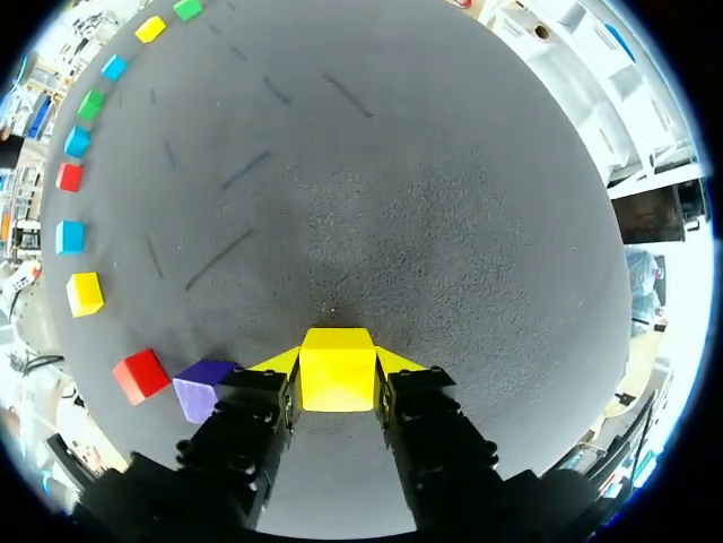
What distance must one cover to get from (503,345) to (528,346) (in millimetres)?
24

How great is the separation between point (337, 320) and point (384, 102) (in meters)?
0.13

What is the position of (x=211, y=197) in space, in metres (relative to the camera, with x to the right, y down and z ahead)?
(-0.080, -0.039, 0.121)

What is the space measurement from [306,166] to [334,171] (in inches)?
0.61

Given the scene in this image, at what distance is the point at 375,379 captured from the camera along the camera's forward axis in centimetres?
8.7

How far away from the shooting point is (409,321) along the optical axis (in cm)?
11.9

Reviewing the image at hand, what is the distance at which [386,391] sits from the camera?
73 mm

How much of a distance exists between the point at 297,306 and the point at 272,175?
0.234 feet

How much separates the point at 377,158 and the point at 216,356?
148mm

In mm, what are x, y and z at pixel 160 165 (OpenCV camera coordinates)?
(-134, -71, 123)

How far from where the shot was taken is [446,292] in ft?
0.39

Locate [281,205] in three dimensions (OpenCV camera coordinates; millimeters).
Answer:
(-34, -31, 120)

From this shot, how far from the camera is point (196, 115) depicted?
0.399 feet

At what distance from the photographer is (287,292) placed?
121 mm

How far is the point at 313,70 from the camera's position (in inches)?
4.64

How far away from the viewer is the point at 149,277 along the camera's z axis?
124 mm

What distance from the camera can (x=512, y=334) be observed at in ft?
0.38

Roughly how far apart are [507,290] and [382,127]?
0.12 meters
